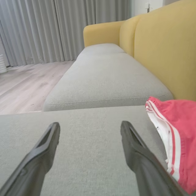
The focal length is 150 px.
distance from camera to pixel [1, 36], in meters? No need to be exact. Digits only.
3.43
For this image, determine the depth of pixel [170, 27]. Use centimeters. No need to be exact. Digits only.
71
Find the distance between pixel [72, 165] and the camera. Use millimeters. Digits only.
237
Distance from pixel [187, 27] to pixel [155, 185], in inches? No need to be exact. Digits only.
26
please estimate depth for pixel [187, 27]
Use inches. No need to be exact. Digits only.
23
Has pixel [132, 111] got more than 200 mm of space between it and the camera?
yes
